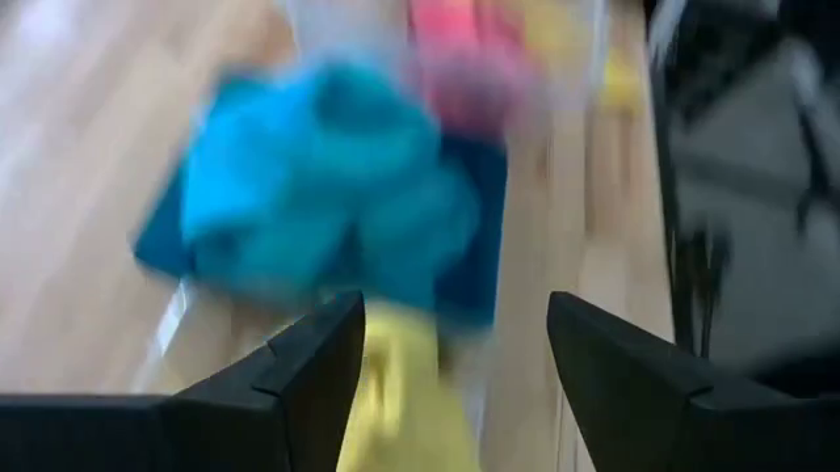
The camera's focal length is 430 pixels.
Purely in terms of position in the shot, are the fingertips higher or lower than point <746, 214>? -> The fingertips are lower in the shot.
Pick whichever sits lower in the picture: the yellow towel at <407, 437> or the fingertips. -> The yellow towel at <407, 437> is lower in the picture.
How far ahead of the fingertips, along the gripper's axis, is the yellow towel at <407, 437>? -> Looks like 96 millimetres.
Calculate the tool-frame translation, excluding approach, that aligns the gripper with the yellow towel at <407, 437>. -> It's 19 millimetres to the left and 137 millimetres down.
